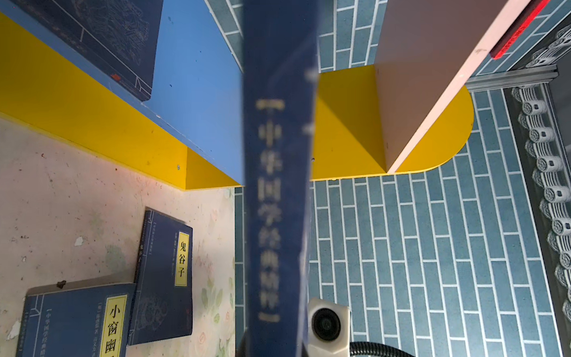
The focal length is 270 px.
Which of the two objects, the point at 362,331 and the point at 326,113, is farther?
the point at 362,331

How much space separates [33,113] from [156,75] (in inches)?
5.35

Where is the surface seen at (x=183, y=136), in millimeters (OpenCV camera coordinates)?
(-115, -43, 293)

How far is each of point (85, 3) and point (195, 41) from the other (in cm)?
17.5

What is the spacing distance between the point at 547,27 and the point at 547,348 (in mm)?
712

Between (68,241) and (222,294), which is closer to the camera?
(68,241)

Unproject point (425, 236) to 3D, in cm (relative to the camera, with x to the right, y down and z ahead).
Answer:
(39.7, 15.6, 79.4)

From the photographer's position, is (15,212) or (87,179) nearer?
(15,212)

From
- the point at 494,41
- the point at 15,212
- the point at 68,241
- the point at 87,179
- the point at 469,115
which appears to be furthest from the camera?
the point at 469,115

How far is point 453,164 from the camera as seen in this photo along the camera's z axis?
814mm

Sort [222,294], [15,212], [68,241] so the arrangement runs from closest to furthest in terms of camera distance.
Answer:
[15,212]
[68,241]
[222,294]

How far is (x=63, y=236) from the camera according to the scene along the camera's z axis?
0.291 meters

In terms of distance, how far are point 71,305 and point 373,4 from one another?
0.668m

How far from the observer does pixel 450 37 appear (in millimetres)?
217

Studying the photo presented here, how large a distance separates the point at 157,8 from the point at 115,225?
27.2cm

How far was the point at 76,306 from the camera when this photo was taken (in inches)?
11.62

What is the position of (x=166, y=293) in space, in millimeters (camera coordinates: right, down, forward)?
(-207, 187, 456)

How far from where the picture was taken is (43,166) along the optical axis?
272 millimetres

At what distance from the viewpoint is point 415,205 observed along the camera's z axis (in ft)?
2.670

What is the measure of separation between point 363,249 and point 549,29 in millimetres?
653

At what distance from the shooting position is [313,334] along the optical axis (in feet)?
0.700

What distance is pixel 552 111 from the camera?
793 mm

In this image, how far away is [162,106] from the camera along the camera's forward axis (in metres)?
0.255
